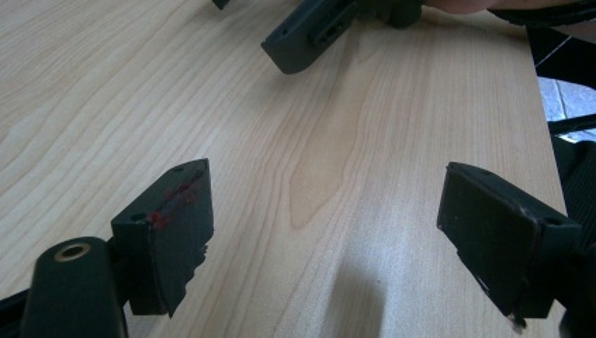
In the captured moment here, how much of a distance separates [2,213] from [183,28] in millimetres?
138

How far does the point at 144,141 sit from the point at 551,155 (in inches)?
8.72

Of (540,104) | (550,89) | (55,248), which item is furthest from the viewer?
(550,89)

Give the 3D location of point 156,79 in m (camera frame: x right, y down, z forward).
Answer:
(-0.076, -0.048, 0.164)

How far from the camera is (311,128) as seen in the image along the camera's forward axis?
0.525 ft

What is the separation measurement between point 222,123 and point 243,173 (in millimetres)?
32

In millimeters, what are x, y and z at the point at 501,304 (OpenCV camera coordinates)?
(49, 33, 73)

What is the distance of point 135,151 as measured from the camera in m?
0.136

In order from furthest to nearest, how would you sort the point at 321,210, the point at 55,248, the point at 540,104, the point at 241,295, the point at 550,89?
the point at 550,89, the point at 540,104, the point at 321,210, the point at 241,295, the point at 55,248

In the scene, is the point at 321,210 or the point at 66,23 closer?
the point at 321,210

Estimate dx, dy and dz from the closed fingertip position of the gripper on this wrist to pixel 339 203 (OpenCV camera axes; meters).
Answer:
(0.009, 0.008, 0.023)

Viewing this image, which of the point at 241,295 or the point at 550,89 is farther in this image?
the point at 550,89

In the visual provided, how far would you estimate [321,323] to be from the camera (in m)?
0.107

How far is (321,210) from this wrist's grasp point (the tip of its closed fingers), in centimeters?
2.2

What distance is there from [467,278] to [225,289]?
9.7 centimetres

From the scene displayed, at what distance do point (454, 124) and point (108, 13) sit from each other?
0.733ft

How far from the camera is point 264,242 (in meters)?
0.121

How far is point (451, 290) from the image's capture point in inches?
4.77

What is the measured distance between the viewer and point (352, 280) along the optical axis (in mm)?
118

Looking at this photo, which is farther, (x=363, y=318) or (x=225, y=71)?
(x=225, y=71)

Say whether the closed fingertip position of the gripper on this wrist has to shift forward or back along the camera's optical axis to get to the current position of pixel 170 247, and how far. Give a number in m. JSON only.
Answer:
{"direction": "back", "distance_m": 0.045}

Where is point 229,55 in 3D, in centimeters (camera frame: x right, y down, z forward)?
(-4.1, -6.9, 18.5)

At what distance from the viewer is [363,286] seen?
0.117 meters

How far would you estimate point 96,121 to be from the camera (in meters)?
0.142

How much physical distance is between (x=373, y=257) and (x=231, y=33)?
16.2 centimetres

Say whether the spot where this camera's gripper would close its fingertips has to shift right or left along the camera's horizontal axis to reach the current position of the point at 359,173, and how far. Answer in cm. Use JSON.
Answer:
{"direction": "right", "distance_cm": 2.0}

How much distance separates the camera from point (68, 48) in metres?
0.167
